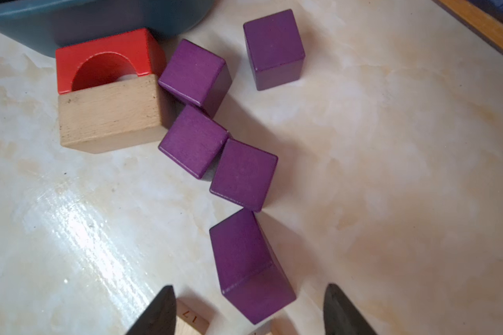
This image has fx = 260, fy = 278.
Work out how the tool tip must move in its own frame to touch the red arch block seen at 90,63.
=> 9.5cm to the left, then 6.2cm up, then 9.8cm forward
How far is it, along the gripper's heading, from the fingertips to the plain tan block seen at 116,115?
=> 7.6cm
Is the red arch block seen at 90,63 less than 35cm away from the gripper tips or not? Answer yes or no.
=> Yes
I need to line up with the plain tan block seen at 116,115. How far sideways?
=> 7.4cm to the left
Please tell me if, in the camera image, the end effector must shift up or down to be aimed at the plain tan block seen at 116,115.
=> Up
